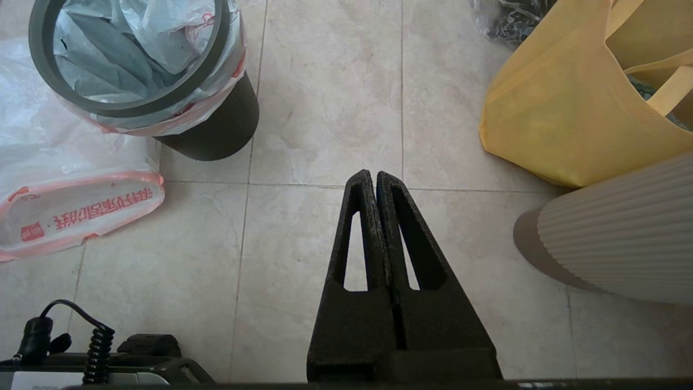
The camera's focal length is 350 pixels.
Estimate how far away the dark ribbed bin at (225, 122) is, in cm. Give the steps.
Actual span: about 16.9 cm
Edges: (182, 153), (257, 101)
Span in the image = sqrt((257 - 182)^2 + (153 - 101)^2) = 91 px
Distance = focal length * actual span / span in the image = 350 * 16.9 / 91 = 65.0 cm
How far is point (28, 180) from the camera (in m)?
0.658
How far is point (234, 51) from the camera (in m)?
0.471
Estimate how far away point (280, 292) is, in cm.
64.7
